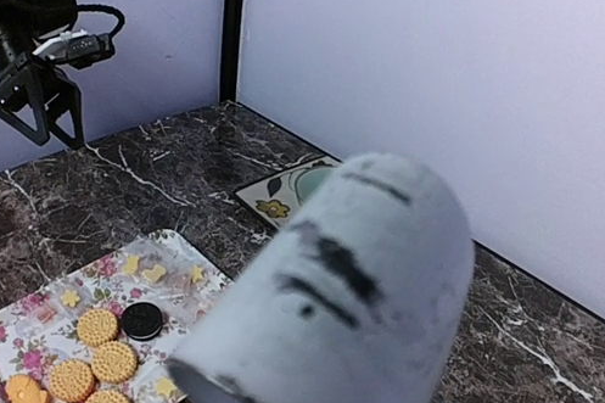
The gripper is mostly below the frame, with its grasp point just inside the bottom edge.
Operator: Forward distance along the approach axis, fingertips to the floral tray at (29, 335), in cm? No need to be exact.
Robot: about 18cm
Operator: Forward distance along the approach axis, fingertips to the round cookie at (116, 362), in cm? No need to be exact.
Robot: about 17cm
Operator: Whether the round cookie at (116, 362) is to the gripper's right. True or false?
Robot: false
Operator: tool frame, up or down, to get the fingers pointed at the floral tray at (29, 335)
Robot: down
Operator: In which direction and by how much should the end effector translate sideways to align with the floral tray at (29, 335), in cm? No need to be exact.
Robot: left: 33cm
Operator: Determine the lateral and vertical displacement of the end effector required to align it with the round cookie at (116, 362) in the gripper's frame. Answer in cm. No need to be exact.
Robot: left: 21cm; down: 22cm
